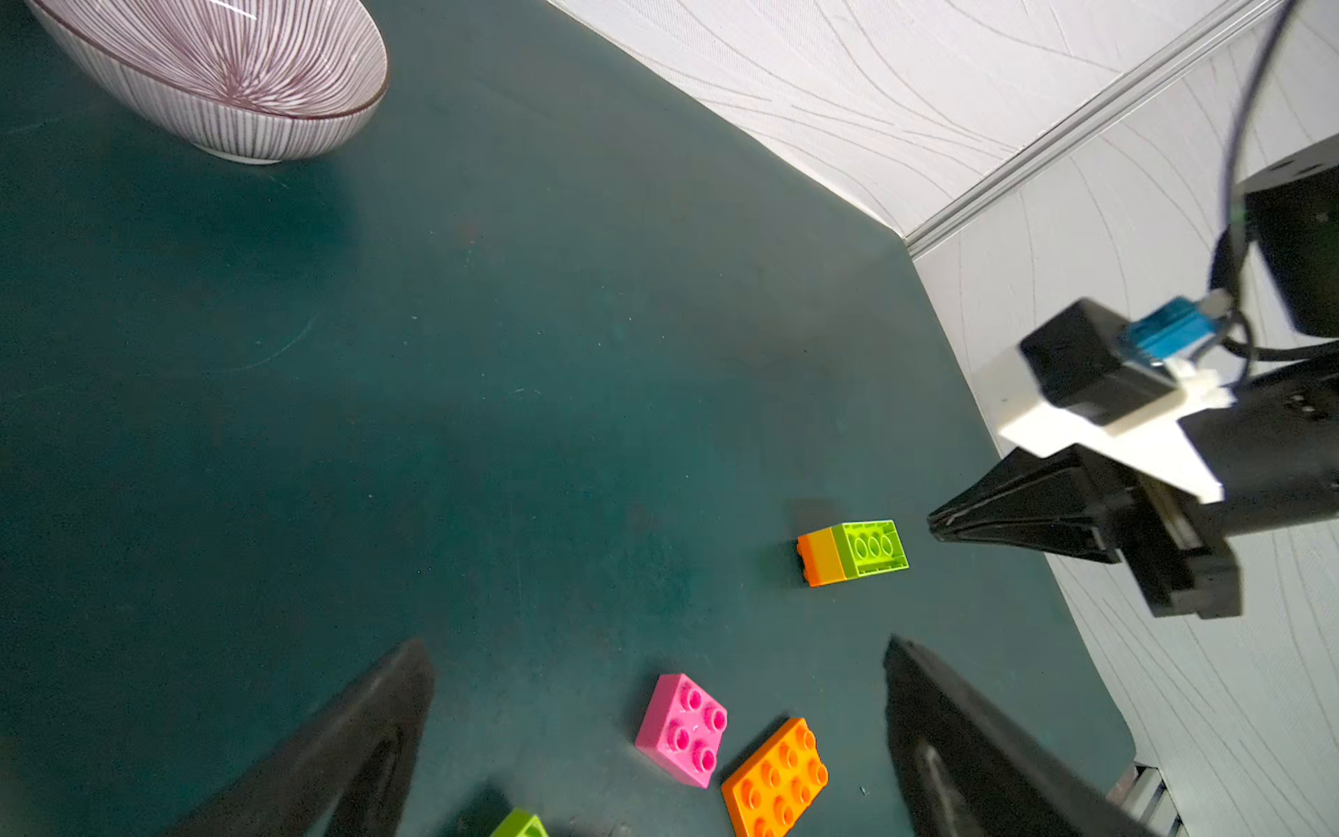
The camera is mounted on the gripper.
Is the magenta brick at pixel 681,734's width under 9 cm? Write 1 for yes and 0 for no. 1
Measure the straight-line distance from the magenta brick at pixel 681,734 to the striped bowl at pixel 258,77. 34.9 cm
